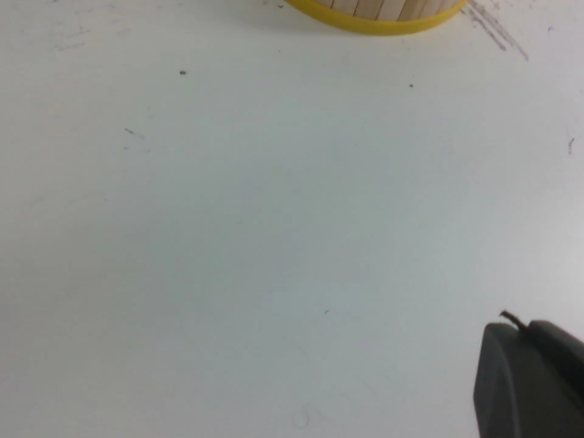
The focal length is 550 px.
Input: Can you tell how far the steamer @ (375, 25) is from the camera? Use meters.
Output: 0.445
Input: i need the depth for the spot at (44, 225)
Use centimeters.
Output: 34.5
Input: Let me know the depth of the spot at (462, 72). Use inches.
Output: 17.9
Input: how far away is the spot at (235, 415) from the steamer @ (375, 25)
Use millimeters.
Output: 314
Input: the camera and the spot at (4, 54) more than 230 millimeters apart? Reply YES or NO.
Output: YES
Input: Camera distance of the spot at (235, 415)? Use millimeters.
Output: 318
